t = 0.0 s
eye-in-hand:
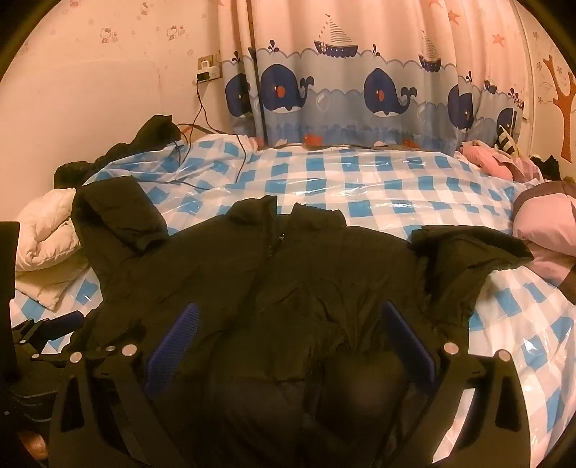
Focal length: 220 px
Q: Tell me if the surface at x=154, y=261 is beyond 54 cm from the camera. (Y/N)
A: N
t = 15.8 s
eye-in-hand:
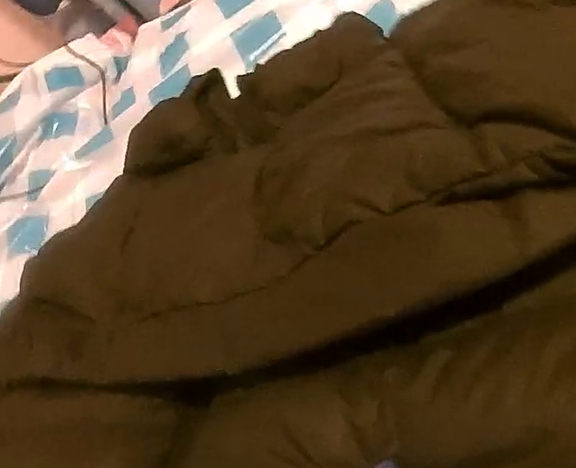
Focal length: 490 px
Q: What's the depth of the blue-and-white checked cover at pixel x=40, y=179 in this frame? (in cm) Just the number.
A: 58.5
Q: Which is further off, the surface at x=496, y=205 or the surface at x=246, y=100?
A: surface at x=246, y=100
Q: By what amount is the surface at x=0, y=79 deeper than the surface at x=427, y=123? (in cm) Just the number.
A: 62.3
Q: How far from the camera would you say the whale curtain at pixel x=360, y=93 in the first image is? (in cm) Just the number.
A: 76.2
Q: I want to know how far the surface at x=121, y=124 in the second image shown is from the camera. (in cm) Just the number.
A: 56.4
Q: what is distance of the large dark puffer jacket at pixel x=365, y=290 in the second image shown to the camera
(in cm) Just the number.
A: 18.1
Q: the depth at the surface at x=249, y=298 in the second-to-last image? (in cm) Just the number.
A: 29.1
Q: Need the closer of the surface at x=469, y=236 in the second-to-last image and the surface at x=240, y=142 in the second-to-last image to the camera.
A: surface at x=469, y=236 in the second-to-last image
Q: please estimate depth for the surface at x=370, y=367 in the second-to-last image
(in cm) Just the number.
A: 16.3
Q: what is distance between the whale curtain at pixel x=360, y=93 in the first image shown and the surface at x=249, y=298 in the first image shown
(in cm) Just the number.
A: 92.4
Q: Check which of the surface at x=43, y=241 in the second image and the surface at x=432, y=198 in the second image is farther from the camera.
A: surface at x=43, y=241 in the second image
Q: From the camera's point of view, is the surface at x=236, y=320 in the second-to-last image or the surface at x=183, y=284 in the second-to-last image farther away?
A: surface at x=183, y=284 in the second-to-last image
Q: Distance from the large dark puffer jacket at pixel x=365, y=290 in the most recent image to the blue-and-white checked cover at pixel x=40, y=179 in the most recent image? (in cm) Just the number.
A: 54.3
